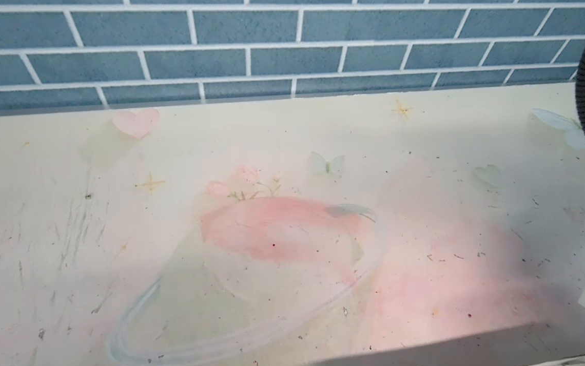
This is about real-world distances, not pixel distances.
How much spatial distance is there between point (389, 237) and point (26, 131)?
1.383 feet

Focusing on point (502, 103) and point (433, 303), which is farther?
point (502, 103)

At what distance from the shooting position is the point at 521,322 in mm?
307

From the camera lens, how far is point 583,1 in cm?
51.2

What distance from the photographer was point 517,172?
43.5 cm

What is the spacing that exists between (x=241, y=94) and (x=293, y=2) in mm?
129

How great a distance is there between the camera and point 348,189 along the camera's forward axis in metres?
0.396

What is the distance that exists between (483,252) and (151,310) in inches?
13.16

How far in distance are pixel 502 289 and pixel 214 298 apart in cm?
28.2

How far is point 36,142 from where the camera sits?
0.403 metres

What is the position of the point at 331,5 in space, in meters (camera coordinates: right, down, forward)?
(0.047, -0.189, 0.451)

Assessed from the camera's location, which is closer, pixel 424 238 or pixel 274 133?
pixel 424 238

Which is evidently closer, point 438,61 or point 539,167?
point 539,167

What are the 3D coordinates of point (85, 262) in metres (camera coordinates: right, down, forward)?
(-0.192, 0.071, 0.316)

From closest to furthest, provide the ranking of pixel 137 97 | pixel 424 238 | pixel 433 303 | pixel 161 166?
pixel 433 303 → pixel 424 238 → pixel 161 166 → pixel 137 97

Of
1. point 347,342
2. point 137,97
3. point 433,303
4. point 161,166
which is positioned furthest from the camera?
point 137,97

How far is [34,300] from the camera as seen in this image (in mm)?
289

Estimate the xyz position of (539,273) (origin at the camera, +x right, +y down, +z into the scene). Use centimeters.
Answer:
(25.5, 8.9, 34.4)

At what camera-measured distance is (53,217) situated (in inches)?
13.52

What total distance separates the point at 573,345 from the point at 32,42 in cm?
62.5

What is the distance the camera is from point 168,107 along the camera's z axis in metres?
0.456

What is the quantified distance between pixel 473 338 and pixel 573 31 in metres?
0.484

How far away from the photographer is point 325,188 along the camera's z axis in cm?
39.5
